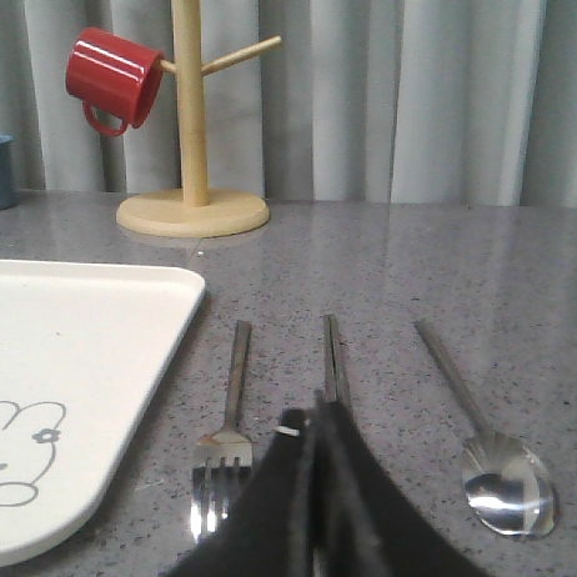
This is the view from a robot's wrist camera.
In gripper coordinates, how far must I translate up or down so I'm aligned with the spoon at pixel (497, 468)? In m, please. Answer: 0.094 meters down
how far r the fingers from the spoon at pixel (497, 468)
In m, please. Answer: 0.172 meters
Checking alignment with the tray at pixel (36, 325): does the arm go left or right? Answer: left
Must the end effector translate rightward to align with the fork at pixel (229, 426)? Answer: no
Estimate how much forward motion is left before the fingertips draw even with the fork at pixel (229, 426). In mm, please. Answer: 143 millimeters
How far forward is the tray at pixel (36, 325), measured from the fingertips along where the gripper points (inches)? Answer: 9.7 inches
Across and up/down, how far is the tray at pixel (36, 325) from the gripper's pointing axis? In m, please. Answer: 0.169 meters left; 0.085 meters down
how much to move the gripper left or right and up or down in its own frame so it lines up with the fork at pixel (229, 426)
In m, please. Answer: 0.039 meters left; 0.088 meters down
